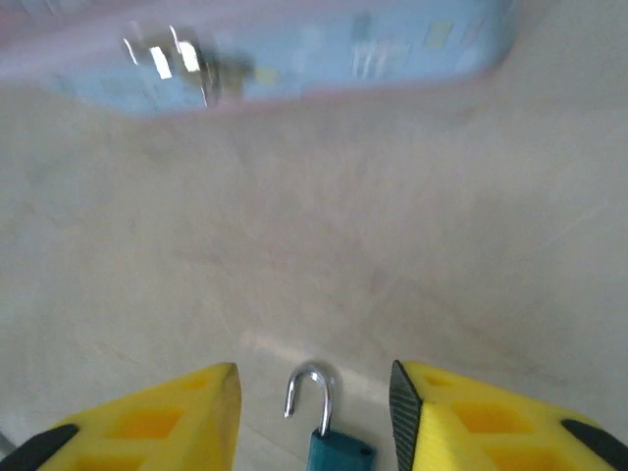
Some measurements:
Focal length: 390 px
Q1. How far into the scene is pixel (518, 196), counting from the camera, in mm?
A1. 122

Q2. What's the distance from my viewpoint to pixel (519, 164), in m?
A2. 0.122

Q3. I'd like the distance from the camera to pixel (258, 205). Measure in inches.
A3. 6.5

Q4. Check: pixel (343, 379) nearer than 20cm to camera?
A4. yes

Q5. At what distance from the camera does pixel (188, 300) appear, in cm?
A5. 18.1

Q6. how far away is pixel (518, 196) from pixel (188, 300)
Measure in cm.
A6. 14.4

